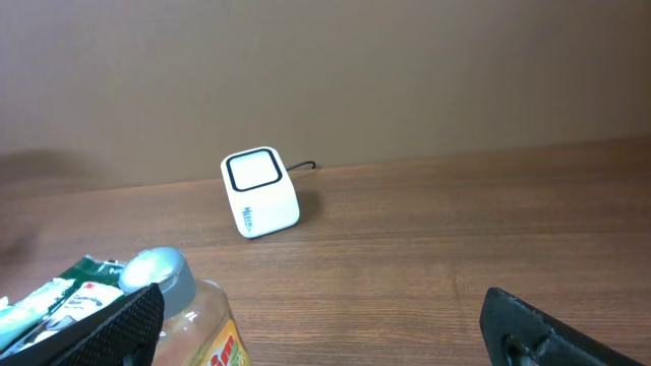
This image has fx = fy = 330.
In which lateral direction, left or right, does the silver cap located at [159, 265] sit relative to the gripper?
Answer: I'd say left.
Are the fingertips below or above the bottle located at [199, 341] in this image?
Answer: The fingertips appear above the bottle located at [199, 341] in the image.
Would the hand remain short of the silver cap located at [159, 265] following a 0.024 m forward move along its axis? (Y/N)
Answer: Y
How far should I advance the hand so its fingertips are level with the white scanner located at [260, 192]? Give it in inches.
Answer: It's 13 in.
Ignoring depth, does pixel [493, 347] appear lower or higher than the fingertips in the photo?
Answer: Pixel [493, 347] is lower in the photo.
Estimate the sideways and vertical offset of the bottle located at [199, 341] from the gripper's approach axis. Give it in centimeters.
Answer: It's 6 cm left and 7 cm down in the gripper's frame.
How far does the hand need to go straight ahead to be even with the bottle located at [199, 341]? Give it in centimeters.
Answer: 5 cm forward.
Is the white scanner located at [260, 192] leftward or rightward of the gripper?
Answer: My answer: left.
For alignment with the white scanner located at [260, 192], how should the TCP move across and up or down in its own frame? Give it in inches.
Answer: You'd move 3 in left and 5 in down.
